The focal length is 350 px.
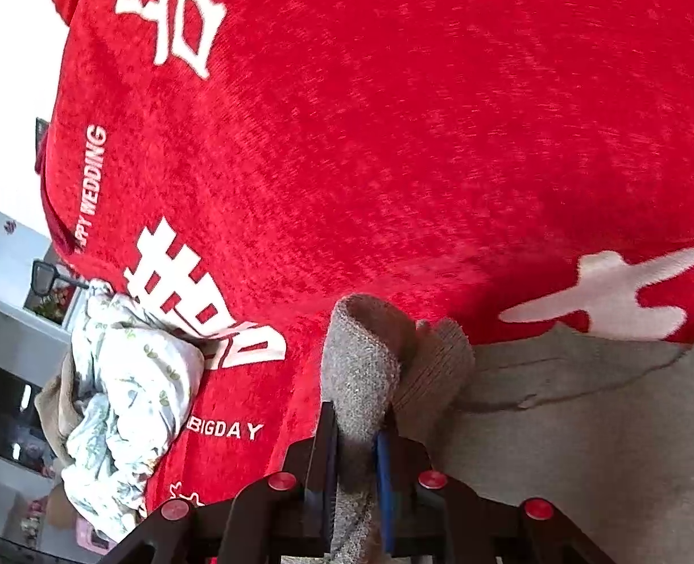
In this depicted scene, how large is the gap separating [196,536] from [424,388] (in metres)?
0.103

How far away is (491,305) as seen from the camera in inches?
11.08

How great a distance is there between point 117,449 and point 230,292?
1.784ft

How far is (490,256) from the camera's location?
23.4 cm

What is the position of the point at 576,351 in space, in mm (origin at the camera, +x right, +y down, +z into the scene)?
(150, 41, 190)

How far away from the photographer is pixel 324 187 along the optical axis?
243mm

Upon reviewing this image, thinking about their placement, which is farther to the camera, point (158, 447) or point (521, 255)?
point (158, 447)

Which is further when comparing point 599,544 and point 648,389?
point 648,389

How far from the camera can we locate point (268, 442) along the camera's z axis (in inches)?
17.31

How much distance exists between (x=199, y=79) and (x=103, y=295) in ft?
2.361

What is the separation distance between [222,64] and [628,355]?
0.339 metres

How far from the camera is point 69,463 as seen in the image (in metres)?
0.624

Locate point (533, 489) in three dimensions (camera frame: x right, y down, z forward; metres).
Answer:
(0.114, 0.123, 0.163)

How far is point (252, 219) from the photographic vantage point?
0.311m

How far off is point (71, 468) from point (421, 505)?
1040 mm

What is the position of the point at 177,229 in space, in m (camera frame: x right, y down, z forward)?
(-0.232, -0.077, 0.438)

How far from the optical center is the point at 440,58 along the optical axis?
0.495 feet

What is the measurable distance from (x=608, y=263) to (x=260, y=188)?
28.3cm

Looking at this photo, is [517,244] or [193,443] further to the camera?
[193,443]

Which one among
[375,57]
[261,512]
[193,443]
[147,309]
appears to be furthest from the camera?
[147,309]

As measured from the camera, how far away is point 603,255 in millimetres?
218

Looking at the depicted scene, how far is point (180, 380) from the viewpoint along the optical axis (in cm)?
58.4

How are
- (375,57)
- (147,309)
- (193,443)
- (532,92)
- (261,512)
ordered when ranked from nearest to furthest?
(261,512) → (532,92) → (375,57) → (193,443) → (147,309)
